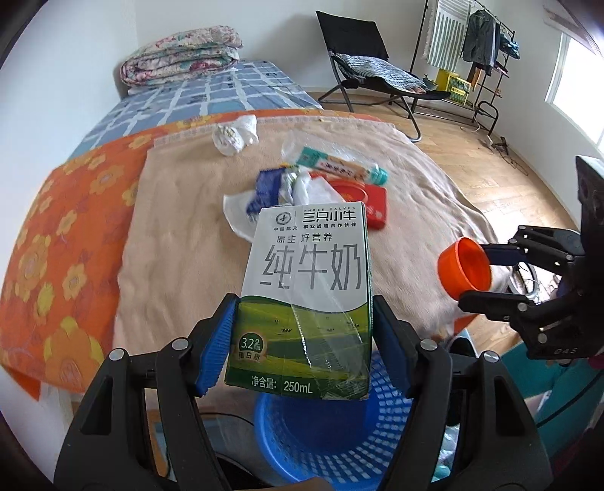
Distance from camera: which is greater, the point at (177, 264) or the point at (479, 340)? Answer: the point at (479, 340)
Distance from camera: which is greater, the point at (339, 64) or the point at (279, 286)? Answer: the point at (339, 64)
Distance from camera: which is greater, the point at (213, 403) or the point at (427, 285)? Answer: the point at (427, 285)
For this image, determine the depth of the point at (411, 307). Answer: approx. 0.262 m
